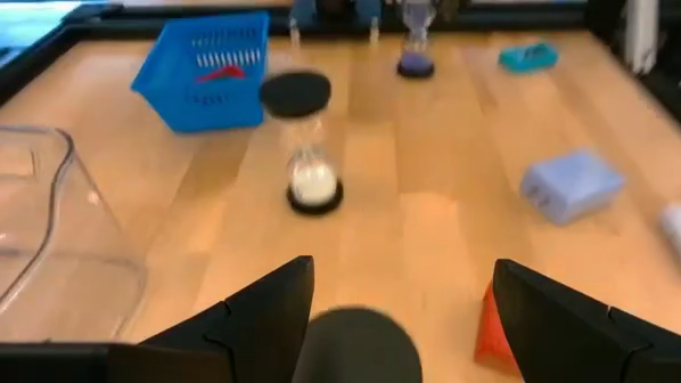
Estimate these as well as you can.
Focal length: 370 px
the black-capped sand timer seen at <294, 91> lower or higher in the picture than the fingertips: higher
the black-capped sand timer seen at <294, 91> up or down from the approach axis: up
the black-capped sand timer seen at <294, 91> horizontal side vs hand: left
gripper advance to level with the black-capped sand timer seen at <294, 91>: 14.4 cm
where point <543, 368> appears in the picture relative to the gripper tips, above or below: below
